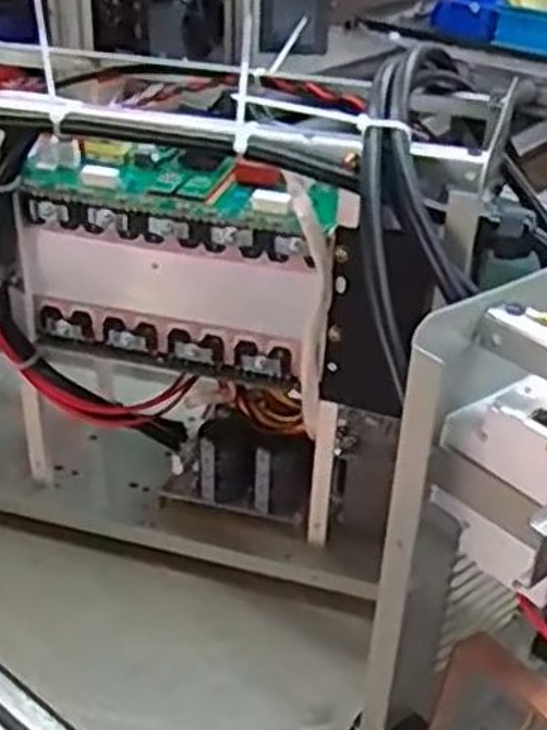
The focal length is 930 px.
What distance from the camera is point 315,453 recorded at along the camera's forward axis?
61.9 cm

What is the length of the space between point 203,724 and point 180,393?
22.9 cm

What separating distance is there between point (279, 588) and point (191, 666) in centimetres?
9.0

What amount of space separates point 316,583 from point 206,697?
0.110m

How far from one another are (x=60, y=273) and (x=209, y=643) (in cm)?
48.3

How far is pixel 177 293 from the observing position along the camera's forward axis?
3.369ft

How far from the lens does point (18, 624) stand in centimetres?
61.1

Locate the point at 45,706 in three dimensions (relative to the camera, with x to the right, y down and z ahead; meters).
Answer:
(-0.141, 0.212, 0.565)

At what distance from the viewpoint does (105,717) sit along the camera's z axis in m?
0.553

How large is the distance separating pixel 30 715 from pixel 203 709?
105mm

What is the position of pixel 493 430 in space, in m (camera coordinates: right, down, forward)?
(0.083, 0.025, 0.352)

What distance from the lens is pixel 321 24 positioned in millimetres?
2154

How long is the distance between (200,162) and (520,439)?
33.5cm

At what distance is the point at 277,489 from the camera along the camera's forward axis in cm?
65.3

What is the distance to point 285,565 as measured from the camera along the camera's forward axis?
0.644m

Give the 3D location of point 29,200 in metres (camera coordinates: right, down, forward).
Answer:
(-0.153, -0.103, 0.584)

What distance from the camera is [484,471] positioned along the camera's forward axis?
36.0 centimetres

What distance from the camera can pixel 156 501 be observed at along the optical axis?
0.690 meters
